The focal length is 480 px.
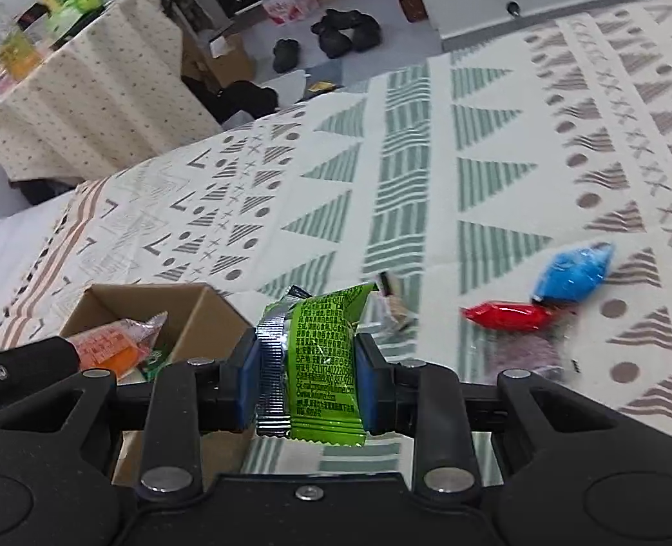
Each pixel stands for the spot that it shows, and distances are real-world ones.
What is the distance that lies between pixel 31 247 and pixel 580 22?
95.7 centimetres

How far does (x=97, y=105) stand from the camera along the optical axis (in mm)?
863

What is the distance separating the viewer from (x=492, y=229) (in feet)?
1.149

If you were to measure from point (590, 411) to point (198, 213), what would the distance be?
0.568 m

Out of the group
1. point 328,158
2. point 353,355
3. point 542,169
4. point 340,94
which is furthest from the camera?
point 340,94

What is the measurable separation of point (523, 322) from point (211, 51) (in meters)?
2.174

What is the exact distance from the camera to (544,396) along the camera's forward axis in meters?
0.084

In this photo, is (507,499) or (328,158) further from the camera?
(328,158)

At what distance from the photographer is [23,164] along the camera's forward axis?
0.863 meters

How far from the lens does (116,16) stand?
2.666ft

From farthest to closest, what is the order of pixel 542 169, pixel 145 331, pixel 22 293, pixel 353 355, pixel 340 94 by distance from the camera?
pixel 22 293, pixel 340 94, pixel 542 169, pixel 145 331, pixel 353 355

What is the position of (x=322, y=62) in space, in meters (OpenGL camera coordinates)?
(-0.049, 0.847, -1.819)

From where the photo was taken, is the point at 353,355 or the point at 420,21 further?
the point at 420,21

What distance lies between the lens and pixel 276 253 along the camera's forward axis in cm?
45.2

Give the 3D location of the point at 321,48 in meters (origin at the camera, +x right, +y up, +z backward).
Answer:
(-0.054, 0.925, -1.835)

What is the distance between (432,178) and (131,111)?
0.713 m

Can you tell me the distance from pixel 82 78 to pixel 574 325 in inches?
37.02

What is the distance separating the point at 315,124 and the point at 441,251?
297mm

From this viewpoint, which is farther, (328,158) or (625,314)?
(328,158)

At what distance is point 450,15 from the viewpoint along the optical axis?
53.77 inches

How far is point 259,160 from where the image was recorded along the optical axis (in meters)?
0.598

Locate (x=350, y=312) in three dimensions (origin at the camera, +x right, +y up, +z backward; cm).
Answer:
(0.4, -1.2, -14.0)

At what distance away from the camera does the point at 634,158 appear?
319mm
